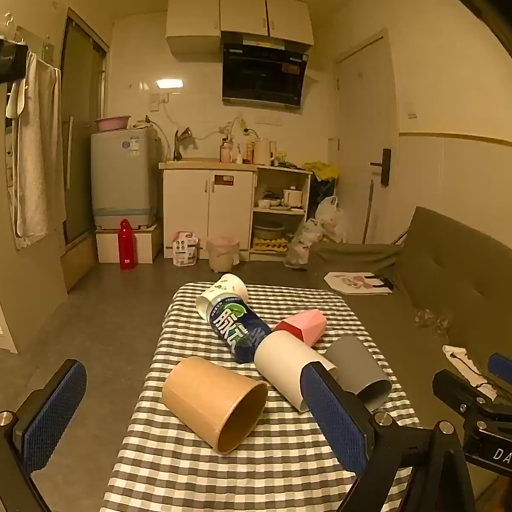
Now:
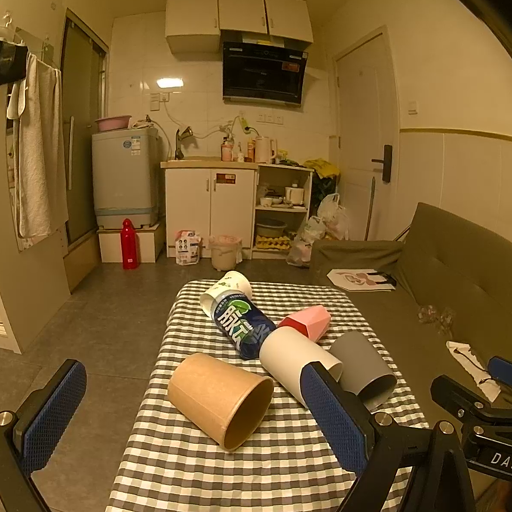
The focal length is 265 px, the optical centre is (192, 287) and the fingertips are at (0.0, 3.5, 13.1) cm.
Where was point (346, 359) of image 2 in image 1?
[341, 363]
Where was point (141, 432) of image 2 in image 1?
[136, 434]
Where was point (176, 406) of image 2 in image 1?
[170, 408]
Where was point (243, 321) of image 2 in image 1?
[238, 325]
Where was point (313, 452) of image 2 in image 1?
[307, 456]
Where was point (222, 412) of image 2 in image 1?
[216, 416]
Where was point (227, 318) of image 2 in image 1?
[223, 321]
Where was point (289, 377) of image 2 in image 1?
[284, 381]
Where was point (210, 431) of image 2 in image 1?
[204, 434]
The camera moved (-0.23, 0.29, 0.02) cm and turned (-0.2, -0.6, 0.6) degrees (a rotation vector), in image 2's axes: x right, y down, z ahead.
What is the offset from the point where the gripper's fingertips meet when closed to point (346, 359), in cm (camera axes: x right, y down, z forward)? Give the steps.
Match in image 1: (341, 363)
Lens distortion: too large to triangulate
Estimated depth ≈ 29.2 cm
Right of the camera ≈ 20.0 cm
Down from the camera ≈ 9.2 cm
From the fingertips = (right, down, depth) − fingertips = (20.0, 9.2, 29.2) − (0.0, 3.5, 13.1) = (20.0, 5.7, 16.1) cm
Between the fingers? no
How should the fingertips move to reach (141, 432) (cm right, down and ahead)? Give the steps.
Match in image 1: (136, 434)
Lens distortion: too large to triangulate
Estimated depth ≈ 26.3 cm
Right of the camera ≈ -5.7 cm
Down from the camera ≈ 16.3 cm
From the fingertips = (right, down, depth) − fingertips = (-5.7, 16.3, 26.3) − (0.0, 3.5, 13.1) = (-5.7, 12.8, 13.2) cm
Between the fingers? no
